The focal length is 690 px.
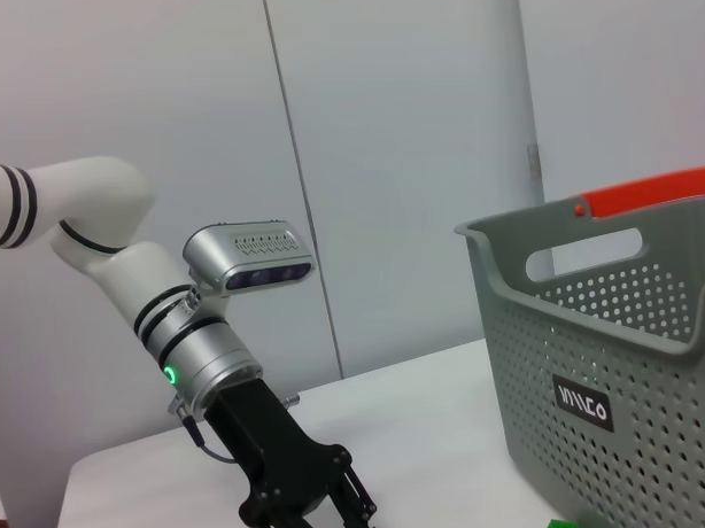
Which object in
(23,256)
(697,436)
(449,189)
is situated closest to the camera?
(697,436)

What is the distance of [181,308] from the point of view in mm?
515

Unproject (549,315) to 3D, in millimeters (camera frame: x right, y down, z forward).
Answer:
(117, 30, 411)

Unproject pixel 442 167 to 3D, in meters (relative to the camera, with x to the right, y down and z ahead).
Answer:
(0.113, -0.121, 0.866)

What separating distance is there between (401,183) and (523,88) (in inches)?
7.58

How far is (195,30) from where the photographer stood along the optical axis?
0.768m

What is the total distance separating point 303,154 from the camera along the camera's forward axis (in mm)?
823

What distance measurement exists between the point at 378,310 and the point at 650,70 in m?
0.409

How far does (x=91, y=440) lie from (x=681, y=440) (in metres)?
0.654

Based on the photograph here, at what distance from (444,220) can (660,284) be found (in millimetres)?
322

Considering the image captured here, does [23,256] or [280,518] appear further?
[23,256]

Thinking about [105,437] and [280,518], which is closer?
[280,518]

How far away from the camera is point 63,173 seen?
0.504 m

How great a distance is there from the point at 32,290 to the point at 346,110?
1.319 ft

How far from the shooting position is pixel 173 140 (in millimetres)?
781

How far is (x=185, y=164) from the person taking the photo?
788mm

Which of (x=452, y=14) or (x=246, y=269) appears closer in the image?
(x=246, y=269)

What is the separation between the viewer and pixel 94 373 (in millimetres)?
789

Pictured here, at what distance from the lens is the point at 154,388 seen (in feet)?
2.653

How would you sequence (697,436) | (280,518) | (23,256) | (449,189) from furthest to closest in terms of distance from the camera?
1. (449,189)
2. (23,256)
3. (280,518)
4. (697,436)

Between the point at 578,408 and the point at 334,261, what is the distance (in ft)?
1.543

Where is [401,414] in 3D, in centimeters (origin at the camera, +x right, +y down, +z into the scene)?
(5.0, 15.4, 70.9)

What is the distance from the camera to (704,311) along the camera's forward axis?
11.51 inches
